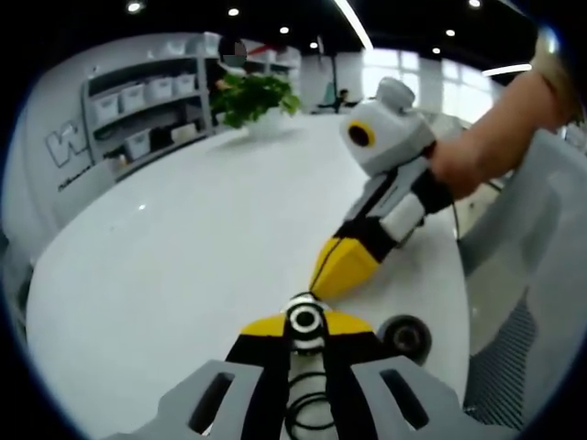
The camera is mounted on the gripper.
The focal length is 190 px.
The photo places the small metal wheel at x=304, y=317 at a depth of 0.12 m.
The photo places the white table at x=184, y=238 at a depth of 0.24 m.
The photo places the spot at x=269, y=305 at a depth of 0.15 m.
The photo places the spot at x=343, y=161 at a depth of 0.43 m.
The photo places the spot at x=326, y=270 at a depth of 0.13 m.
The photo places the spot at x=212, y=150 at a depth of 0.68 m.
